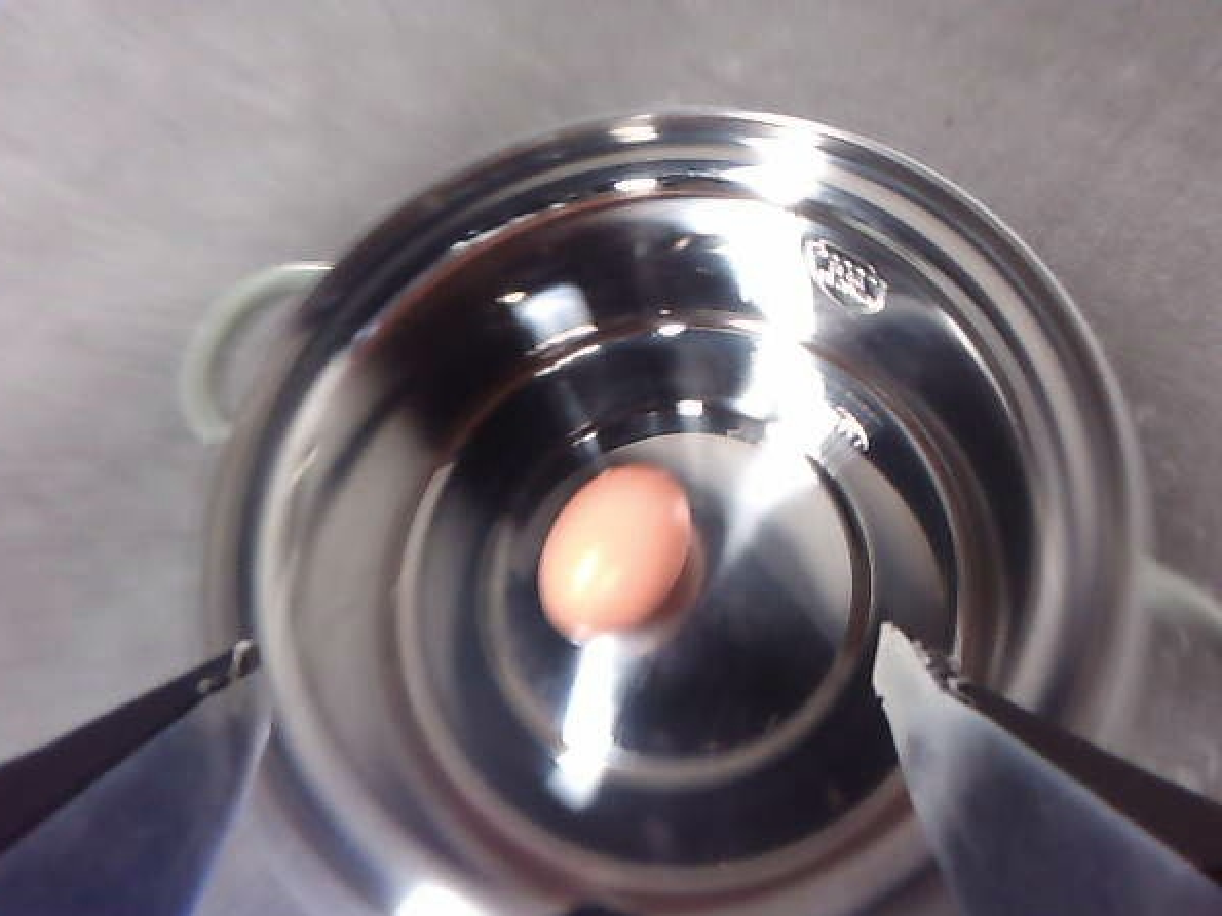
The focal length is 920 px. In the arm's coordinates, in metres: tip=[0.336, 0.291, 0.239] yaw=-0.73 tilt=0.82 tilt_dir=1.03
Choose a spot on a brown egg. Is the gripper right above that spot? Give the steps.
Brown egg: at (617, 549)
Spot straight below the gripper: (681, 802)
Error right in the image ≈ -0.013 m
Error up in the image ≈ 0.068 m
Image right, in the arm's axes = (cos(yaw), sin(yaw)) = (cos(-0.73), sin(-0.73)) = (0.745, -0.667)
Image up, in the arm's axes = (-sin(yaw), cos(yaw)) = (0.667, 0.745)
Move = error right × image right + error up × image up = -0.013 × (0.745, -0.667) + 0.068 × (0.667, 0.745) = (0.036, 0.059) m
Goal = tip + move = (0.336, 0.291) + (0.036, 0.059) = (0.372, 0.350) m
Length of the move = √(0.036² + 0.059²) = 0.069 m
Lined up (within 0.02 m)? 0.069 ≥ 0.02, so no
